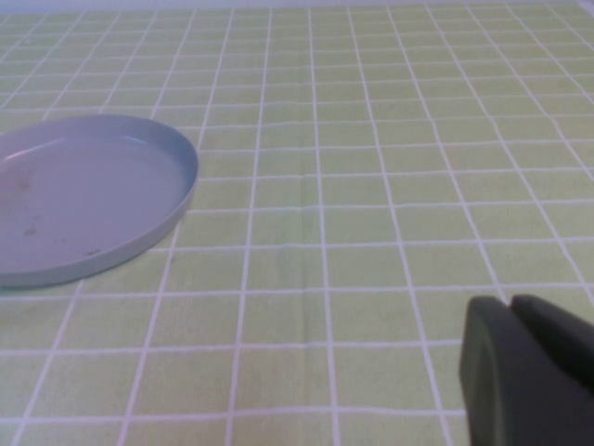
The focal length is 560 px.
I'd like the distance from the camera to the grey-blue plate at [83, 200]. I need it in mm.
428 millimetres
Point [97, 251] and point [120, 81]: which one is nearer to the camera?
Point [97, 251]
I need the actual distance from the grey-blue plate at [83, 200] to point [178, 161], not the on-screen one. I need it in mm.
81 millimetres
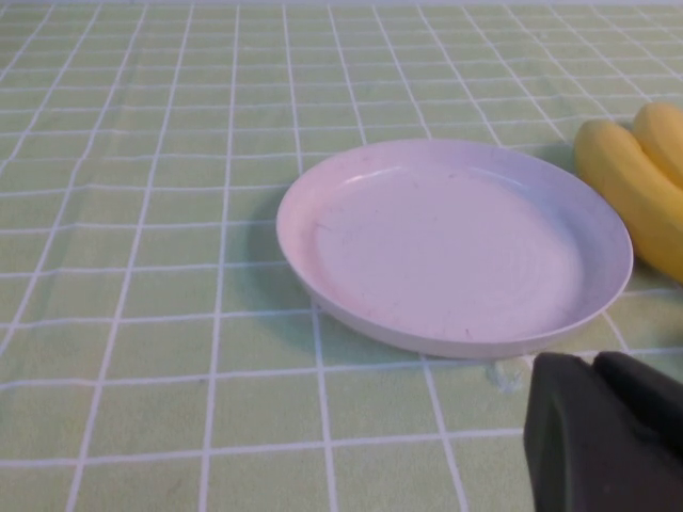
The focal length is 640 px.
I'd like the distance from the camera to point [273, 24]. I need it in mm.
679 millimetres
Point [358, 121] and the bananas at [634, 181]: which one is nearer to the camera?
The bananas at [634, 181]
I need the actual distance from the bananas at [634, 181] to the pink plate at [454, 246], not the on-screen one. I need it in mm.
104 millimetres
